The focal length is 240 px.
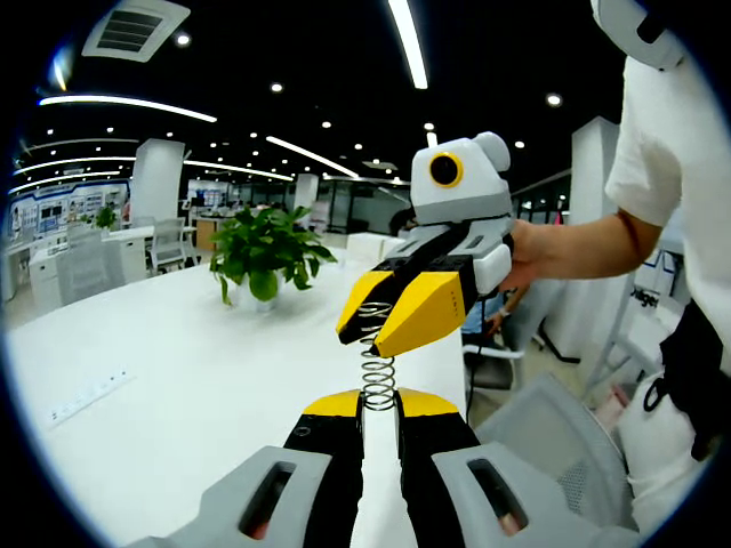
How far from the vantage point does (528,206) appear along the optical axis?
4.657 metres

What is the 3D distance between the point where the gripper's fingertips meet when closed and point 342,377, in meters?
0.355

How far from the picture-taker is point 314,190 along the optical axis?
18.822ft

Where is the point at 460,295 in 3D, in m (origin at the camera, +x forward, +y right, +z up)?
(0.109, 0.040, -0.008)

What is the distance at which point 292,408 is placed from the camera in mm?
335

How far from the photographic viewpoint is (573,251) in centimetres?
19.0

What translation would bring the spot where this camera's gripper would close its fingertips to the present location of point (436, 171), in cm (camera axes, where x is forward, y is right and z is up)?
(4.9, 4.3, 13.7)

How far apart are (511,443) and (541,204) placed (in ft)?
17.453

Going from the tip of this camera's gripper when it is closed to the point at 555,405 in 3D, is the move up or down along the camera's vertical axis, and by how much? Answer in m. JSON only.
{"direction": "down", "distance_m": 0.104}

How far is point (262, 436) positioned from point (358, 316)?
11.84 inches

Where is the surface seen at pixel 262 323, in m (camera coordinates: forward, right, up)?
(0.585, -0.300, -0.123)

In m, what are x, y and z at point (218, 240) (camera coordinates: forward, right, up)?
(0.631, -0.484, 0.114)

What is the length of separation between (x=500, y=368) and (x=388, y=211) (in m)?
5.015

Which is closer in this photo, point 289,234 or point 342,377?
point 342,377

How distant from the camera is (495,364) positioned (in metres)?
1.074

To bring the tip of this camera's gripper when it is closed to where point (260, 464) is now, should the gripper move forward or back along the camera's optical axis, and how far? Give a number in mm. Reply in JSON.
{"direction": "back", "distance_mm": 69}

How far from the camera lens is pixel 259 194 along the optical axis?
5823mm

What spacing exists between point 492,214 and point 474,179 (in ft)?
0.091

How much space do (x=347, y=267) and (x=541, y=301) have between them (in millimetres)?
1003

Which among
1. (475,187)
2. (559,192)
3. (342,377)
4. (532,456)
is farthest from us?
(559,192)

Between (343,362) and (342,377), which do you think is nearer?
(342,377)

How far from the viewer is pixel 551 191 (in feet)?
12.077

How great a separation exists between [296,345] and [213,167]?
22.995 feet

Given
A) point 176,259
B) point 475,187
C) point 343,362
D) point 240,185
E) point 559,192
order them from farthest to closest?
point 240,185, point 559,192, point 176,259, point 343,362, point 475,187

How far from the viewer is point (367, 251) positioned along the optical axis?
5.137 feet

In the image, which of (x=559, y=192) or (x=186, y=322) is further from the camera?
(x=559, y=192)

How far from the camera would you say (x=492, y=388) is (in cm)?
99.5
